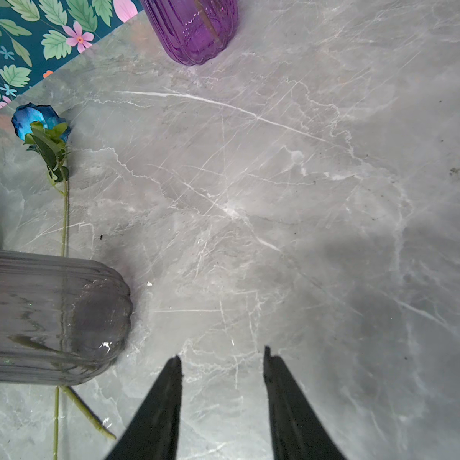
- Shift needed to aim at the purple vase at 193,24, excluding any forward motion? Use a full sentence.
- In the wrist camera view, aligning the jaws with the purple vase at 193,24 takes a move of 2.9 centimetres left and 14.5 centimetres up.
- Depth reading at the purple vase at 193,24? Tell me briefly.
- The purple vase at 193,24 sits 30.6 centimetres from the camera.
